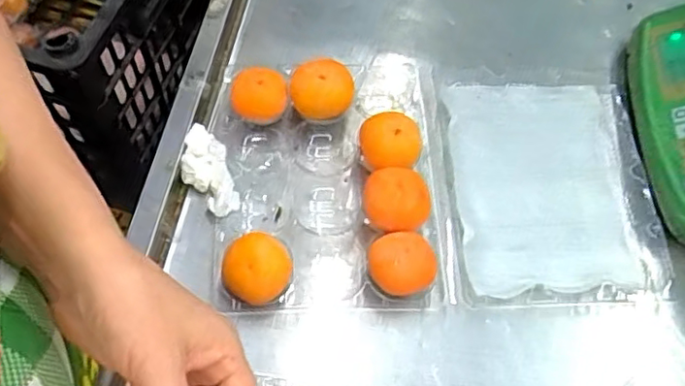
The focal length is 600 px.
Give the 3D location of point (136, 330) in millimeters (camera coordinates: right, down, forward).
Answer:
(-92, 62, 268)

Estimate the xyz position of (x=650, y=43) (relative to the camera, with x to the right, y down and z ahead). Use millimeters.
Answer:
(286, -139, 555)

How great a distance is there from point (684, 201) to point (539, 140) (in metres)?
0.124

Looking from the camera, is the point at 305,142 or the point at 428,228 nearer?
the point at 428,228

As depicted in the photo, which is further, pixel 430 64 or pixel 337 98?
pixel 430 64

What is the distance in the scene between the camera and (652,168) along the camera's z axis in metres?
0.501

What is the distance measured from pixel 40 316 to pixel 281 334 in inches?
7.23

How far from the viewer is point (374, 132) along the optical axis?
48.2 centimetres

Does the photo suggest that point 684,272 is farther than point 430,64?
No

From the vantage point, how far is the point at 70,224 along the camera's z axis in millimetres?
279

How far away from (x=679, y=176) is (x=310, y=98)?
1.007ft

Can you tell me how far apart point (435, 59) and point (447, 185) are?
0.126 meters

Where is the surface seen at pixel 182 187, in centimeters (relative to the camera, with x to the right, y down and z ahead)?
(-13.2, -0.4, 49.5)

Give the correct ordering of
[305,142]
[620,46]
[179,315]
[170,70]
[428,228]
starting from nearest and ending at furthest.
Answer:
1. [179,315]
2. [428,228]
3. [305,142]
4. [620,46]
5. [170,70]

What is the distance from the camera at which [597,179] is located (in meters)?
0.516

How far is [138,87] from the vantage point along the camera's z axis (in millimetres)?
643

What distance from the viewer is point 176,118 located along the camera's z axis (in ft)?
1.615

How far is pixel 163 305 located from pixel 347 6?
1.340 ft

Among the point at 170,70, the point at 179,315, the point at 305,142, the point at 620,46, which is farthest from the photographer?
the point at 170,70

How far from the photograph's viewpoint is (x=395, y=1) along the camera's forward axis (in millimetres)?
602

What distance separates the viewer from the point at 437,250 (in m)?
0.459

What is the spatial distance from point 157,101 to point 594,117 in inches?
18.51

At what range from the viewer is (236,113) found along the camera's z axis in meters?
0.501
